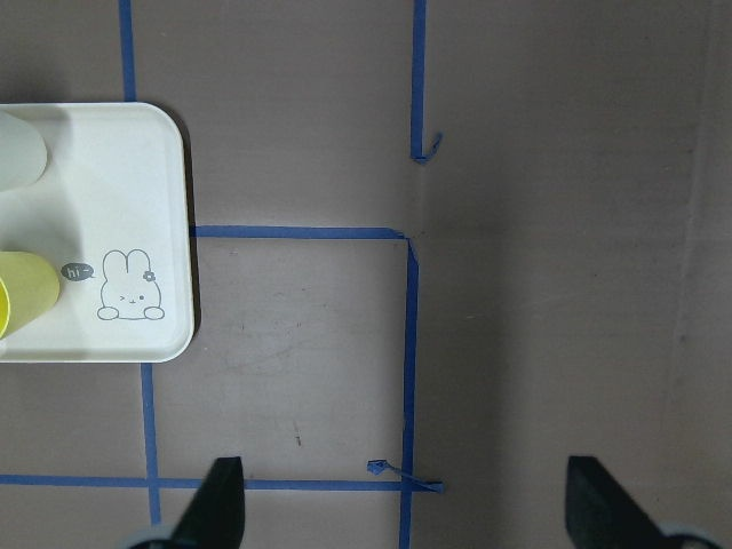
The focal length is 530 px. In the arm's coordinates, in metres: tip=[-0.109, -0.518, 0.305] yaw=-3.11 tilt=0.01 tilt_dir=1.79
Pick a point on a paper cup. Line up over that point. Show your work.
Paper cup: pixel (29, 279)
Going straight down, the gripper lands at: (384, 298)
Offset right in the picture ~ -0.282 m
Offset up in the picture ~ 0.029 m
Picture right, in the arm's axes = (cos(yaw), sin(yaw)) = (cos(-3.11), sin(-3.11)) = (-1.000, -0.032)
Picture up, in the arm's axes = (-sin(yaw), cos(yaw)) = (0.032, -1.000)
Move = offset right * picture right + offset up * picture up = -0.282 * (-1.000, -0.032) + 0.029 * (0.032, -1.000) = (0.283, -0.020) m
Target = tip + move = (-0.109, -0.518) + (0.283, -0.020) = (0.174, -0.538) m
Distance to move = sqrt(0.283**2 + (-0.020)**2) = 0.284 m
Lined up before moving (within 0.02 m)? 0.284 >= 0.02, so no
